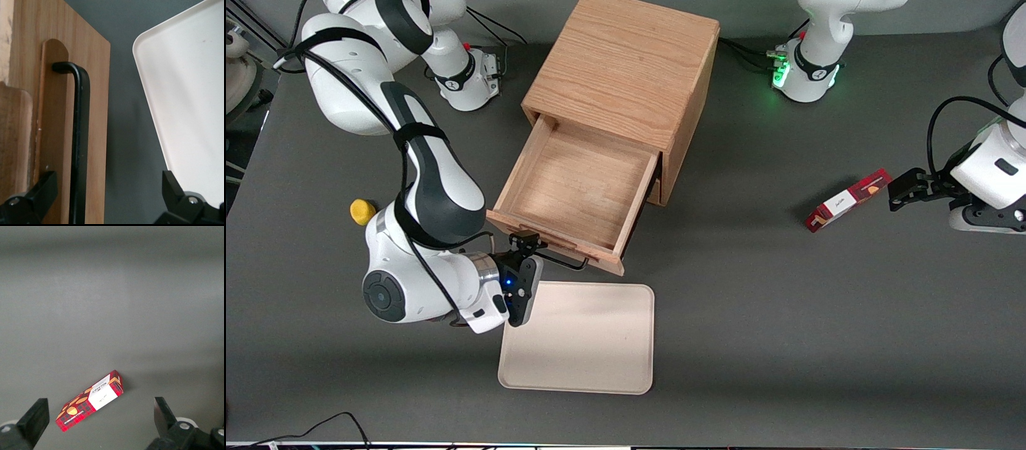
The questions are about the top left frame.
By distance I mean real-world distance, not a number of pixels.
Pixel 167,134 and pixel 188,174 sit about 3.3 inches from each other.
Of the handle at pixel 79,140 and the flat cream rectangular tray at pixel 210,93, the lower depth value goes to the handle.
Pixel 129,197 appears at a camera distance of 15.1 inches.
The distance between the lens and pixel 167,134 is 14.0 inches.
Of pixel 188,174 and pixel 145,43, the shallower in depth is pixel 188,174.
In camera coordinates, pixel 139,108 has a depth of 15.2 inches.
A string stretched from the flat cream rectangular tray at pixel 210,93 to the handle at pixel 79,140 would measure 11.4 inches.
